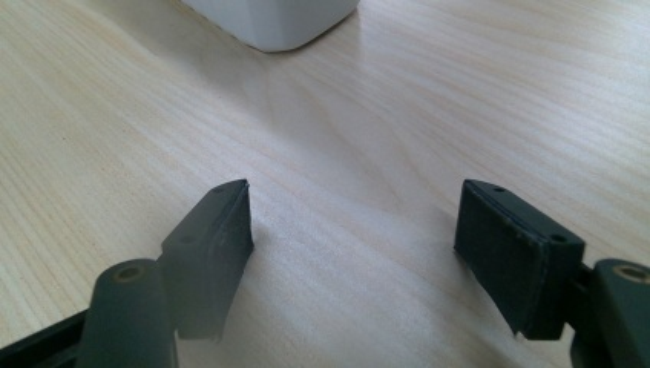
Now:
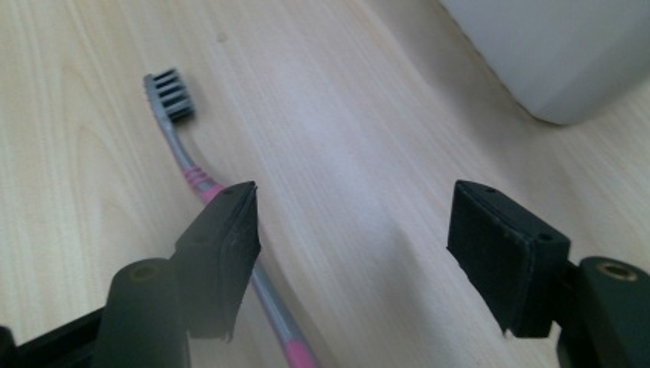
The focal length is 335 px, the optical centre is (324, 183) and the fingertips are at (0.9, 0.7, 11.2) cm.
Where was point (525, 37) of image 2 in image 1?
out of view
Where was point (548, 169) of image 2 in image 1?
[288, 91]
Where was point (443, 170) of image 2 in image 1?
[175, 125]
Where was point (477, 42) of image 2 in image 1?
[198, 9]
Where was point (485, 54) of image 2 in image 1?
[208, 16]
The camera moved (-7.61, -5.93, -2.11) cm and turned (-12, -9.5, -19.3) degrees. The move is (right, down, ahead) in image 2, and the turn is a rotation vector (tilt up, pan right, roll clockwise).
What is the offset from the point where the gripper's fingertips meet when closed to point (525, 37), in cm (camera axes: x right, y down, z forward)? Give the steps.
Match in image 1: out of view, so can't triangulate
Depth by eye ≈ 13.6 cm
Right of the camera ≈ 8.3 cm
Down from the camera ≈ -6.0 cm
Offset = (right, down, depth) - fingertips = (8.3, -6.0, 13.6) - (0.9, 0.7, 11.2) = (7.4, -6.7, 2.4) cm
Would the fingertips close on that exact spot? no
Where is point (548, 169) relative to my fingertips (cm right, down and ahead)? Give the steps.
Match in image 1: (288, 91)
Lens distortion: small
Without the rotation = (288, 91) rotated by (12, 9.5, 19.3) degrees = (390, 12)
Disparity in x = 390 - 548 = -158 px
Pixels from centre = 390 - 324 = 66 px
Depth = (focal length × move right - pixels from centre × move ahead) / disparity = (335 × (-7.61) - 66 × (-2.11)) / (-158) = (-2549.35 - (-139.26)) / (-158) = -2410.09 / (-158) = 15.3 cm
Right of the camera = (x - centre x) × depth / focal length = (548 - 324) × 15.3 / 335 = 10.2 cm
Down from the camera = (y - centre y) × depth / focal length = (169 - 183) × 15.3 / 335 = -0.6 cm
Offset = (right, down, depth) - fingertips = (10.2, -0.6, 15.3) - (0.9, 0.7, 11.2) = (9.3, -1.3, 4.1) cm
Would the fingertips close on that exact spot? no
